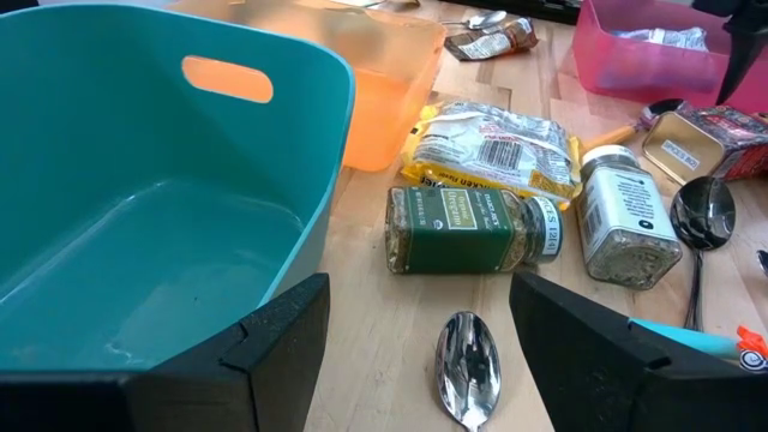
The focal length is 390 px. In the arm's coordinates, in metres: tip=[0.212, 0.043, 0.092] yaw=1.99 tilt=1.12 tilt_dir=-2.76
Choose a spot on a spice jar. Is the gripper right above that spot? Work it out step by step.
Spice jar: pixel (474, 231)
Where the gripper would land: (390, 420)
Gap right in the picture ≈ 0.046 m
Gap up in the picture ≈ 0.092 m
Picture right, in the arm's axes = (cos(yaw), sin(yaw)) = (cos(1.99), sin(1.99)) = (-0.407, 0.913)
Picture up, in the arm's axes = (-sin(yaw), cos(yaw)) = (-0.913, -0.407)
Move = gap right * picture right + gap up * picture up = 0.046 * (-0.407, 0.913) + 0.092 * (-0.913, -0.407) = (-0.103, 0.005) m
Target = tip + move = (0.212, 0.043) + (-0.103, 0.005) = (0.109, 0.048) m
Length of the move = sqrt((-0.103)^2 + 0.005^2) = 0.103 m
Lined up (within 0.02 m)? 0.103 >= 0.02, so no
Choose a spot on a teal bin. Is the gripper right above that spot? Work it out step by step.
Teal bin: pixel (133, 203)
Where the gripper would land: (390, 420)
Gap right in the picture ≈ -0.182 m
Gap up in the picture ≈ 0.136 m
Picture right, in the arm's axes = (cos(yaw), sin(yaw)) = (cos(1.99), sin(1.99)) = (-0.407, 0.913)
Picture up, in the arm's axes = (-sin(yaw), cos(yaw)) = (-0.913, -0.407)
Move = gap right * picture right + gap up * picture up = -0.182 * (-0.407, 0.913) + 0.136 * (-0.913, -0.407) = (-0.050, -0.222) m
Target = tip + move = (0.212, 0.043) + (-0.050, -0.222) = (0.162, -0.179) m
Length of the move = sqrt((-0.050)^2 + (-0.222)^2) = 0.228 m
Lined up (within 0.02 m)? 0.228 >= 0.02, so no
